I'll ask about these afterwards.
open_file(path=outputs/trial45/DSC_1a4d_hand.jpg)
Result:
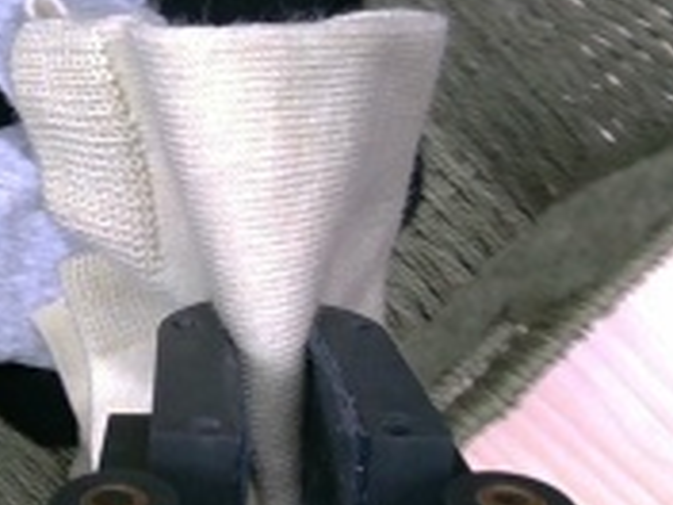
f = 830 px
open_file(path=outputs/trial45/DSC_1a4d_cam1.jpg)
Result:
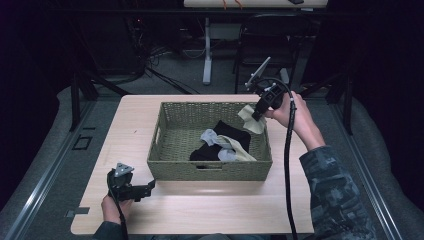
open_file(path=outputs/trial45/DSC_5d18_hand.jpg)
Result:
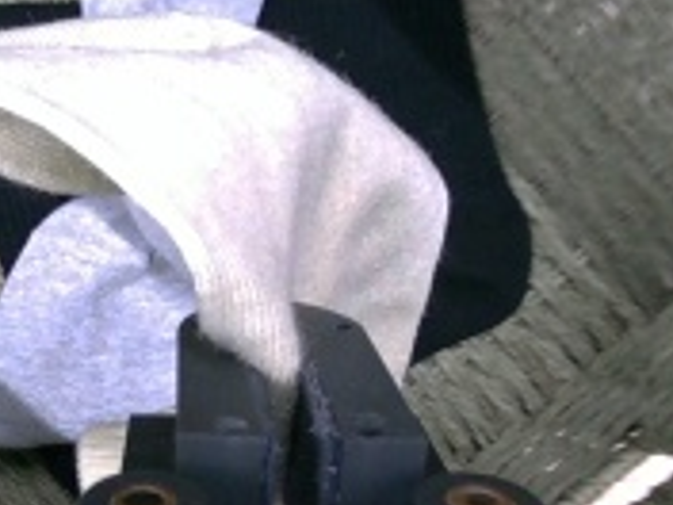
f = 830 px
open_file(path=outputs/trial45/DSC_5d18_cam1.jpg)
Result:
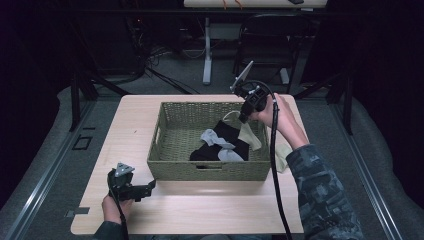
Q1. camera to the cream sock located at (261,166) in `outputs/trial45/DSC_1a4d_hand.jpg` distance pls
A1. Somewhere near 9.3cm.

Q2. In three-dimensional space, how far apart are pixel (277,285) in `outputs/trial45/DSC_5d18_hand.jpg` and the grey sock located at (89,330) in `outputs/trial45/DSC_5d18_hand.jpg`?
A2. The distance is about 16.9cm.

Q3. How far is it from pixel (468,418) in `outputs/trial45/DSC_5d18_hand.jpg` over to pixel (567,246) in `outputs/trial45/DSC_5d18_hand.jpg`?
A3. Roughly 6.8cm in a straight line.

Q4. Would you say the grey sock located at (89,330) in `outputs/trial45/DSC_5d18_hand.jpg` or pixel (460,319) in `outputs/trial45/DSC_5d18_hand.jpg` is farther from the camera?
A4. That would be pixel (460,319) in `outputs/trial45/DSC_5d18_hand.jpg`.

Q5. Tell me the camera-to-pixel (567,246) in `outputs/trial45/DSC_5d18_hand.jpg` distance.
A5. Somewhere near 30.4cm.

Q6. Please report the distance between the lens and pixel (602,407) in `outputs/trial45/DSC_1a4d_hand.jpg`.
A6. 33.5cm from the camera.

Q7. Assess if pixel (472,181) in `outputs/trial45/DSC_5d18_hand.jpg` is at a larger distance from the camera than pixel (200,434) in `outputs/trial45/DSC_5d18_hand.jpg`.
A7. Yes.

